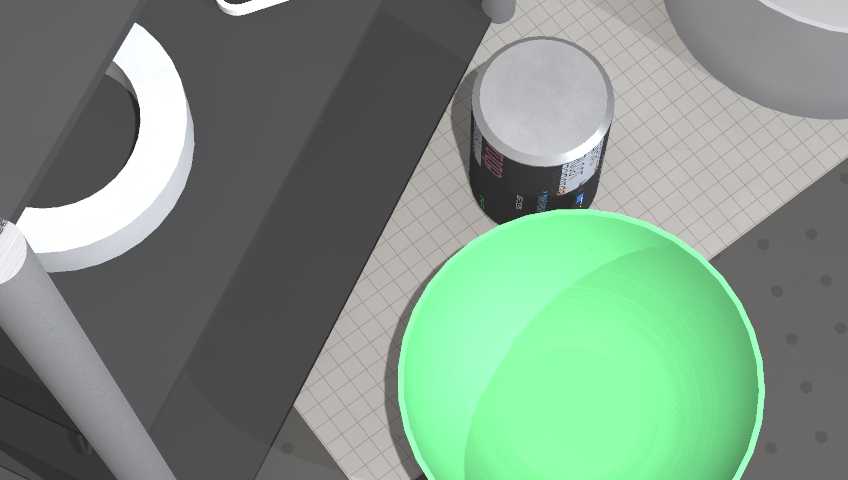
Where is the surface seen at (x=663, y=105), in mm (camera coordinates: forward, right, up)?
(1064, 139, 78)

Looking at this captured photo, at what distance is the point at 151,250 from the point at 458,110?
335mm

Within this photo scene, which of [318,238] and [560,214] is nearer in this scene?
[560,214]

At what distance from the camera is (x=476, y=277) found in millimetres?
981

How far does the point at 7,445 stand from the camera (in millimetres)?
993

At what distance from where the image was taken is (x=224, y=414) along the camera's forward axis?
997mm

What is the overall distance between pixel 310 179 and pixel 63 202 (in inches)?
11.15

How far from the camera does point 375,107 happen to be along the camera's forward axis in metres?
1.059

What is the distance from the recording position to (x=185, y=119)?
762 millimetres

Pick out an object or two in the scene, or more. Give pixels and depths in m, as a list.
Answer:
- can (538, 128): 0.940 m

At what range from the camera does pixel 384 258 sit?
1034 millimetres

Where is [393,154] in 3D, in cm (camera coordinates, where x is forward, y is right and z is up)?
(104.9, -1.7, 4.9)

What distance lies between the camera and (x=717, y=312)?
3.167 feet

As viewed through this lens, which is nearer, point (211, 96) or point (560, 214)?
point (211, 96)

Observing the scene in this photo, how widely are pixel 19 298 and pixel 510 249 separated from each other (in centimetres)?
49.0

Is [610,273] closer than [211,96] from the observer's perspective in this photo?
No

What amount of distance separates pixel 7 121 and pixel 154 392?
0.811ft

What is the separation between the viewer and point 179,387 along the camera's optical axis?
1003 millimetres
